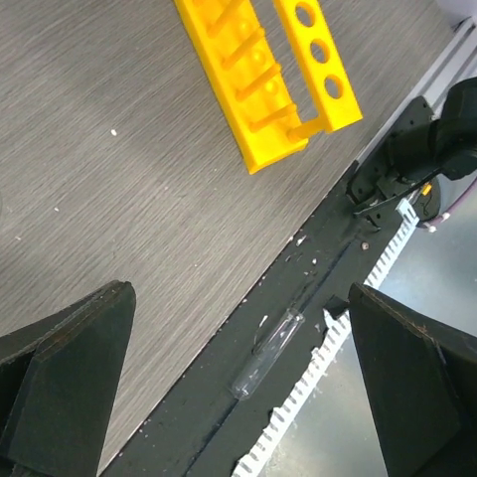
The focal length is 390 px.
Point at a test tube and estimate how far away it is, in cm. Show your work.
Pixel: (269, 350)
Endpoints: (235, 397), (296, 311)
Span in pixels = sqrt((296 - 235)^2 + (397 - 311)^2) = 105 px
Real span ≈ 10.4 cm
Distance = focal length * real span / span in pixels = 390 * 10.4 / 105 = 38.6 cm
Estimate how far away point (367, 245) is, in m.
0.462
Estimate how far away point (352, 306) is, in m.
0.144
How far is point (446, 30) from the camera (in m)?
0.580
